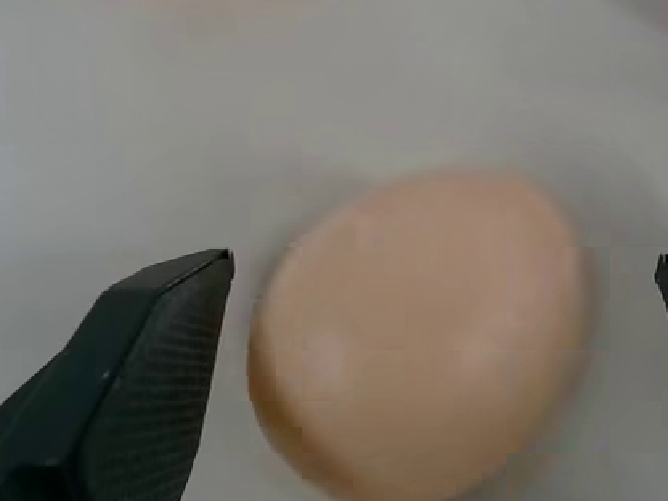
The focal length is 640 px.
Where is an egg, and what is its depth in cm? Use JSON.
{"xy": [416, 350], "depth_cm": 8.0}
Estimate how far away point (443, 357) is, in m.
0.079
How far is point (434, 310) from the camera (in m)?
0.081
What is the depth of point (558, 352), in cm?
8.7
